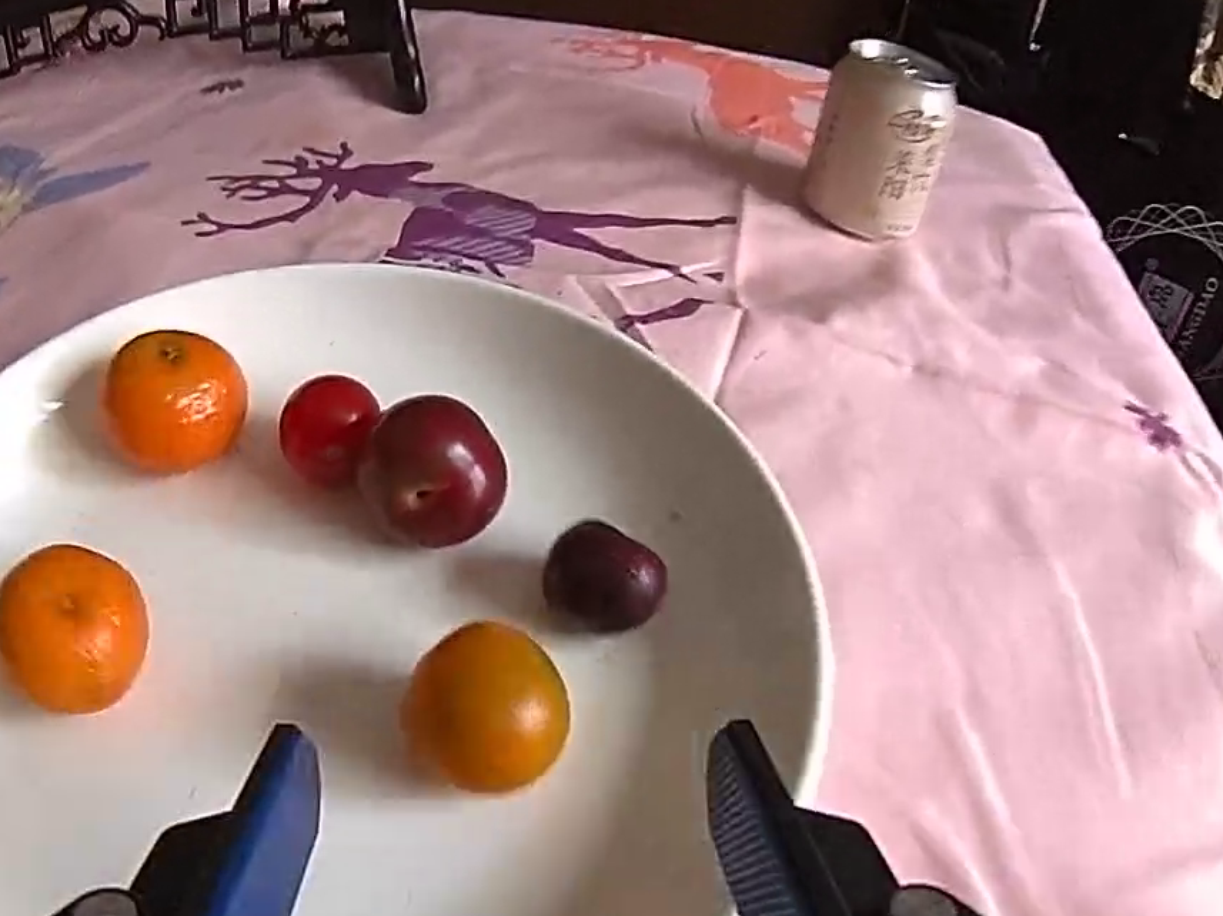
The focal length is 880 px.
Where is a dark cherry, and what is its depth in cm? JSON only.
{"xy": [601, 575], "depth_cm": 21.2}
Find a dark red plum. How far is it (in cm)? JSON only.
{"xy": [433, 468], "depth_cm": 22.1}
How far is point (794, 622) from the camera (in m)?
0.20
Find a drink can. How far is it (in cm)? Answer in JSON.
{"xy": [879, 143], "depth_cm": 35.7}
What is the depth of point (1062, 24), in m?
0.78
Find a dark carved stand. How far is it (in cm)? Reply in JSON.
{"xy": [119, 4], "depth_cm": 43.0}
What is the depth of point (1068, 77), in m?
0.82
